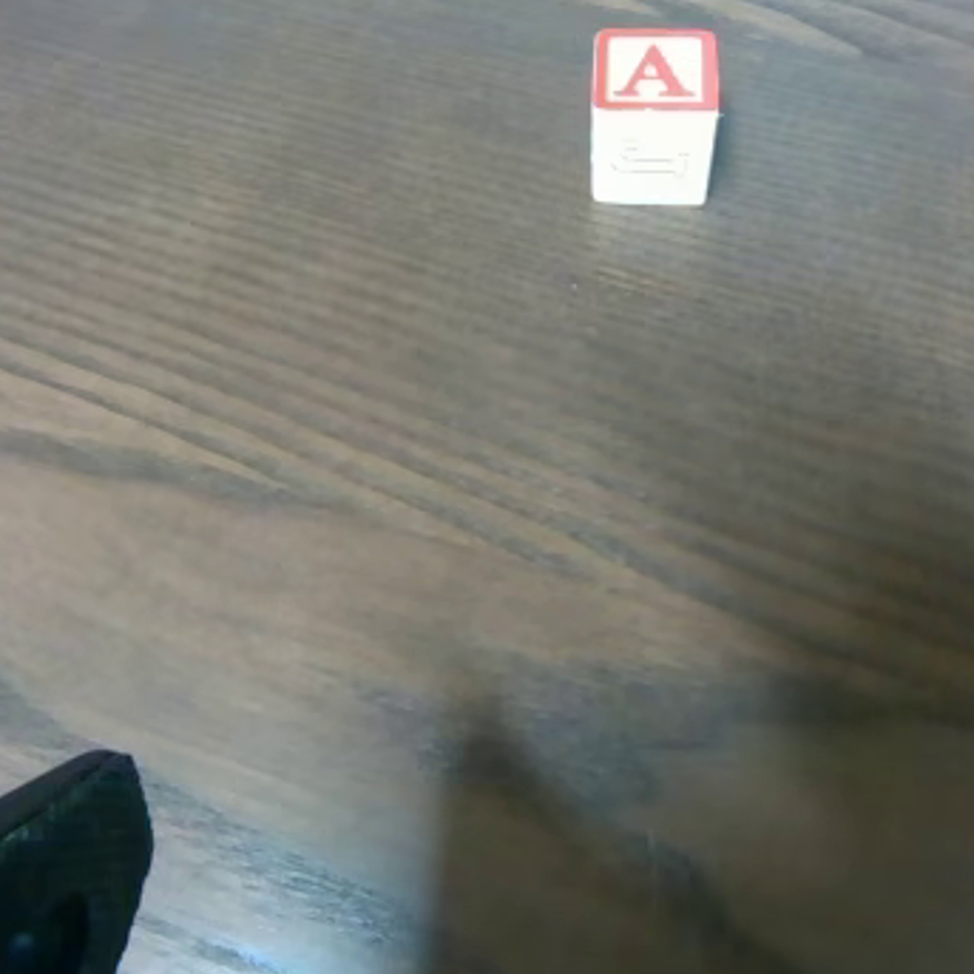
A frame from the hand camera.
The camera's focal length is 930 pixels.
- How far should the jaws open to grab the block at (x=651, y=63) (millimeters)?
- 29 mm
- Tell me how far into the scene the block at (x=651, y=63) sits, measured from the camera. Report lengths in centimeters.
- 22.2 cm
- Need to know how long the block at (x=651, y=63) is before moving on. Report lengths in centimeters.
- 4.1 cm
